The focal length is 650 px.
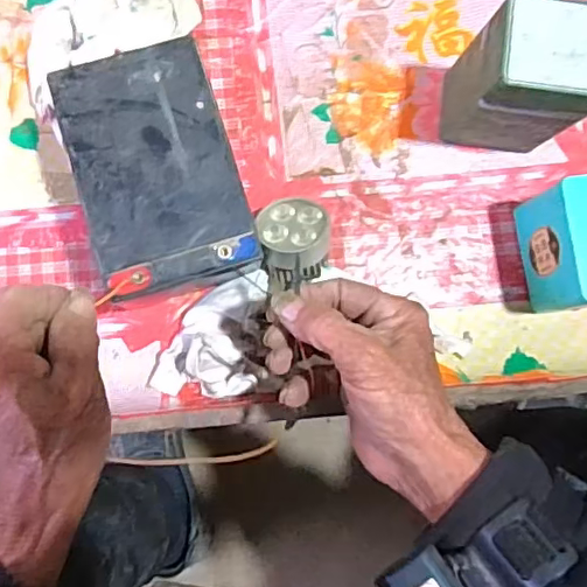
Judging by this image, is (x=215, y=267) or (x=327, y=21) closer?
(x=215, y=267)

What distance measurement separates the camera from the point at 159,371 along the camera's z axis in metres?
0.46

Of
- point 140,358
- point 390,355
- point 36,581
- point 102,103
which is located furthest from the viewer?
point 140,358

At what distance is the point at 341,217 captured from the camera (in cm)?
49.5

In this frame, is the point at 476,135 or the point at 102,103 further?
the point at 476,135

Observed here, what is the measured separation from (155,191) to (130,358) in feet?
0.46

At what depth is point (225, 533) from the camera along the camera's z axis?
2.539ft

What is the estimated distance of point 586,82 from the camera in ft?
1.28

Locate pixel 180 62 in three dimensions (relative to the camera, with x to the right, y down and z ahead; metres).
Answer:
(-0.071, -0.145, 0.395)

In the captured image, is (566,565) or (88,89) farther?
(88,89)

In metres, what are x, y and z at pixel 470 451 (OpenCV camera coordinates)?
(0.089, 0.079, 0.338)

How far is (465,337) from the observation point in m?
0.48

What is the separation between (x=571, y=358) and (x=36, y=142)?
42.8 centimetres

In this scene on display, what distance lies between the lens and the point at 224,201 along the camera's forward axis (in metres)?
0.39

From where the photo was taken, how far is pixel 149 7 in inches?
18.34

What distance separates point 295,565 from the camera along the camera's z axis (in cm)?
77.8

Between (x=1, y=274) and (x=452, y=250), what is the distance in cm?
34.1

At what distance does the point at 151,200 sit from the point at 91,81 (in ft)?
0.27

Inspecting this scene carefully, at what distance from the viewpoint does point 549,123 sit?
439 millimetres

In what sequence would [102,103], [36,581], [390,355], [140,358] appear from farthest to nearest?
[140,358], [102,103], [390,355], [36,581]

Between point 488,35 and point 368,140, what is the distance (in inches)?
4.67

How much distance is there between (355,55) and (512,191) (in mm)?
163

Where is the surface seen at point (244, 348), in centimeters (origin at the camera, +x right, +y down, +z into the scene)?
(-3.6, 3.8, 46.3)
